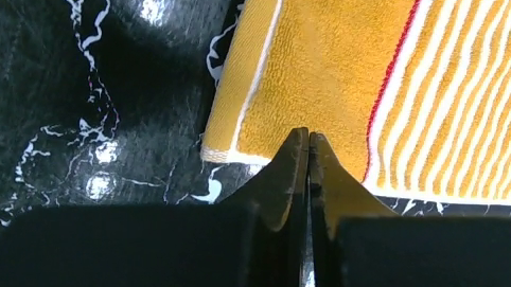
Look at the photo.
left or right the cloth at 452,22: Right.
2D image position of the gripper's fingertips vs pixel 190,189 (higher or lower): Higher.
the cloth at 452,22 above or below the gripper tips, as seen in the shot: Above.
